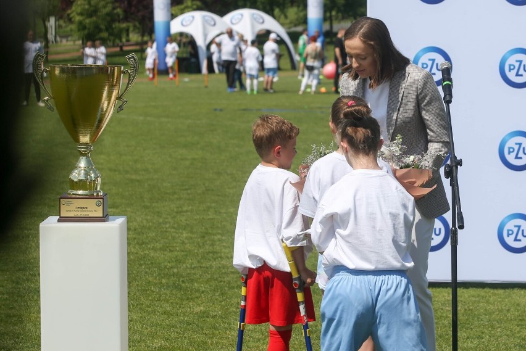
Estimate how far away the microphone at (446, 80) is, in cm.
569.3
